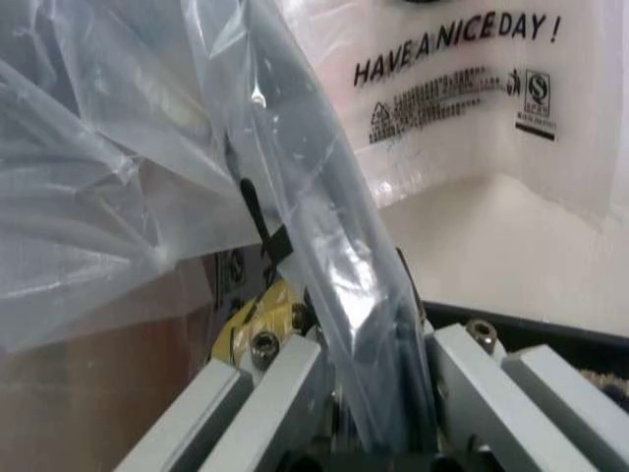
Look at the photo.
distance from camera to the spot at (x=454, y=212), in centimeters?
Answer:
38.8 centimeters.
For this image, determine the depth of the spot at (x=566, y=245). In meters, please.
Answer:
0.342 meters.
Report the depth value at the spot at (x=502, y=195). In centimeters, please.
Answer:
35.2 centimeters.
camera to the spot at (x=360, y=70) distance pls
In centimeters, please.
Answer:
30.8 centimeters.
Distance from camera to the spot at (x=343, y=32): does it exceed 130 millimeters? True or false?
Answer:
True.
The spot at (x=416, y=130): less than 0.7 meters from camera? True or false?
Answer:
True.
